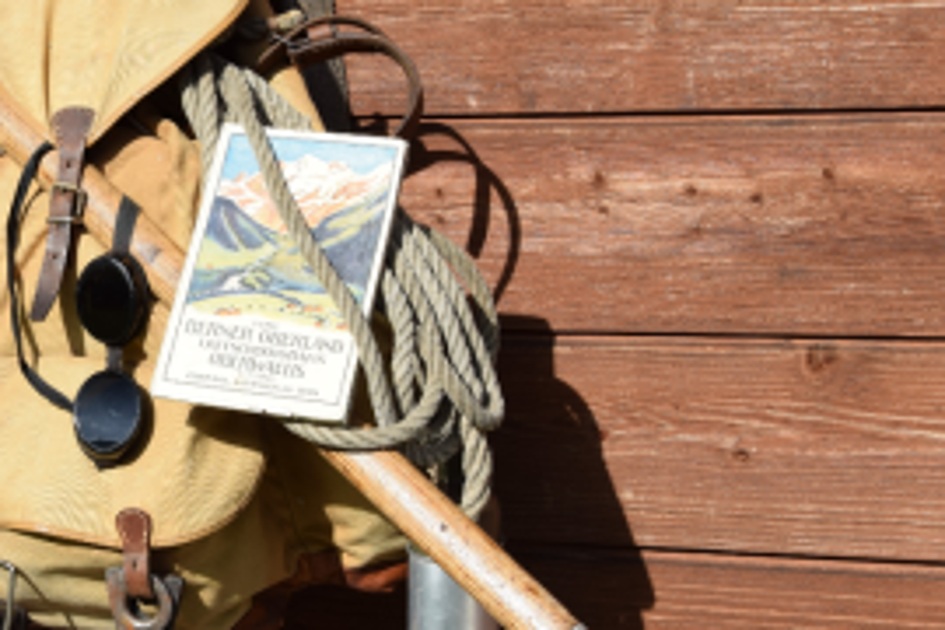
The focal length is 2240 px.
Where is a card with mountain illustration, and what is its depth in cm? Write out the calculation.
Location: (271, 278)
Edges: (225, 407), (337, 138)
Span in the image = sqrt((337 - 225)^2 + (407 - 138)^2) = 291 px
Actual span: about 18.7 cm
Depth = focal length * actual span / span in the image = 2240 * 18.7 / 291 = 143.9 cm
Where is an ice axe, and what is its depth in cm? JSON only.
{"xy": [162, 271], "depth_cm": 146.3}
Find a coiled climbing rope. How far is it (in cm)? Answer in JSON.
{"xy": [218, 92], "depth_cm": 150.8}
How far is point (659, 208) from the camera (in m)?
1.614
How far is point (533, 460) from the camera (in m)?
1.662
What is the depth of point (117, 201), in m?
1.477
